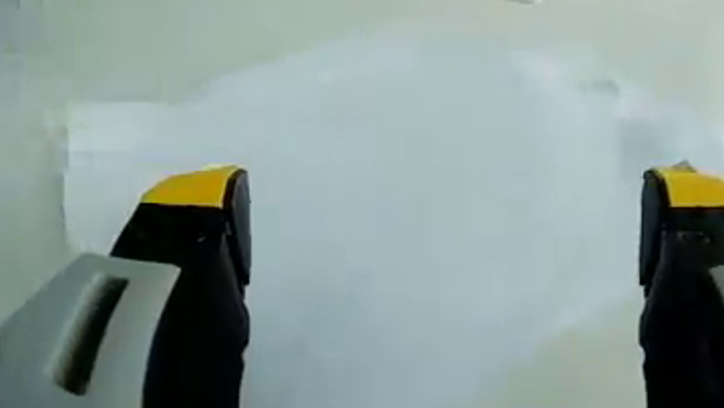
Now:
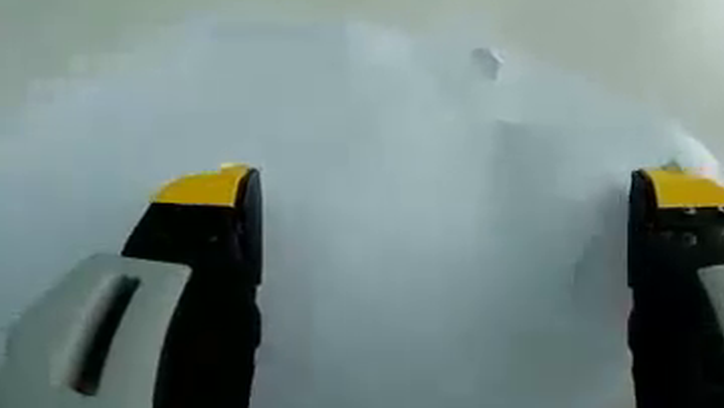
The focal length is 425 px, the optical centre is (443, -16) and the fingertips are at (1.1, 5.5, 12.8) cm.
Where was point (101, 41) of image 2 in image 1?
[276, 45]
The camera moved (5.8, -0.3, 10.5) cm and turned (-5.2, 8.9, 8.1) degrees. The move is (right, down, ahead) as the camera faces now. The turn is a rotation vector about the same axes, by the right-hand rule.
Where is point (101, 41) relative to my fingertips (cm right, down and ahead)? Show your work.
In image 1: (276, 45)
Lens distortion: too large to triangulate
Depth ≈ 21.2 cm
Right of the camera ≈ -22.7 cm
Down from the camera ≈ 3.8 cm
Offset = (right, down, depth) - fingertips = (-22.7, 3.8, 21.2) - (1.1, 5.5, 12.8) = (-23.8, -1.7, 8.4) cm
Would closing now pinch that exact spot? no
